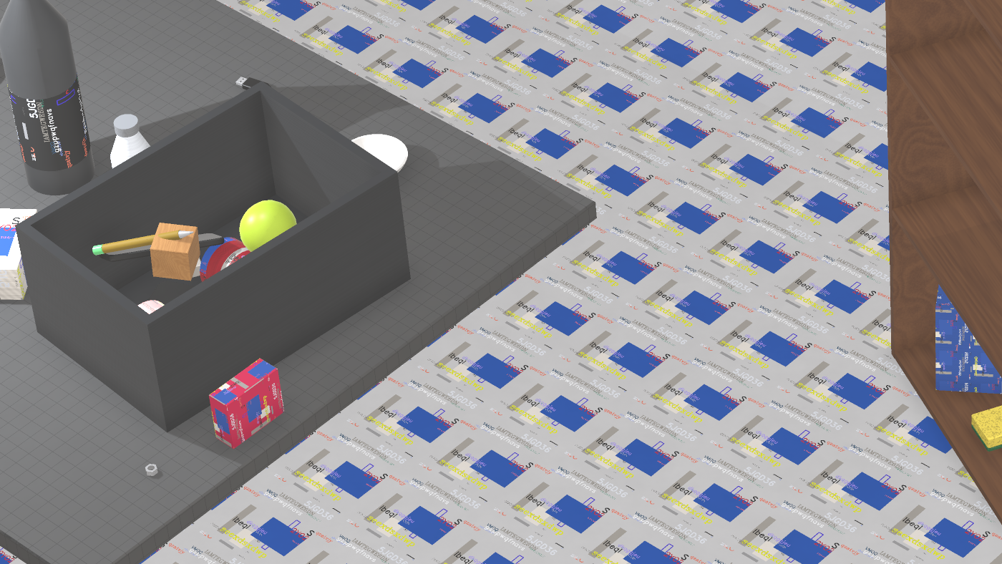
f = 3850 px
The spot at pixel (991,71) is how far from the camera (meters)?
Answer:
~5.35m.
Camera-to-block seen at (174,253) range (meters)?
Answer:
~4.56m.
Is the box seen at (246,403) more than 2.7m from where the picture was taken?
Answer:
Yes.
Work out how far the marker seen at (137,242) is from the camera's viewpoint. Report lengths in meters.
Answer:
~4.59m.
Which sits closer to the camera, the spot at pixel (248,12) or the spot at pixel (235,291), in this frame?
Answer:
The spot at pixel (235,291).
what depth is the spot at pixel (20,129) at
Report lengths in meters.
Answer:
~4.85m.
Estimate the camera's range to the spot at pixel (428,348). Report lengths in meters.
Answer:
~5.86m.
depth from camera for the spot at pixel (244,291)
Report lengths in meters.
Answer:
~4.52m.
